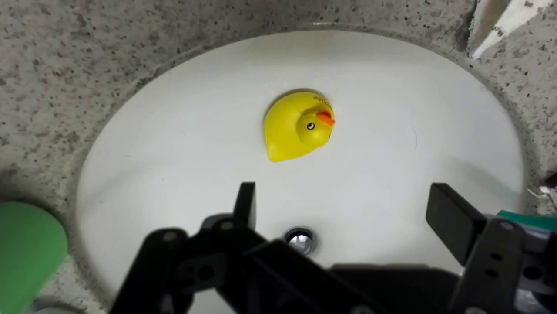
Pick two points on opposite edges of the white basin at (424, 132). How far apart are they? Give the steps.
Actual size ≈ 36.9 cm
Edge pixels: (81, 172), (519, 141)
Apparent size = √((519 − 81)² + (172 − 141)²) = 439 px
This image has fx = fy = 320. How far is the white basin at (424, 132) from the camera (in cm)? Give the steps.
Depth = focal length × actual size ÷ apparent size = 320 × 36.9 ÷ 439 = 26.9 cm
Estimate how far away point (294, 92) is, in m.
0.26
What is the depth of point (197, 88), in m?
0.24
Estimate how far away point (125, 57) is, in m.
0.22
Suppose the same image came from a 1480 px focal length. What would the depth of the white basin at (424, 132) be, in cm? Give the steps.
Depth = focal length × actual size ÷ apparent size = 1480 × 36.9 ÷ 439 = 124.4 cm
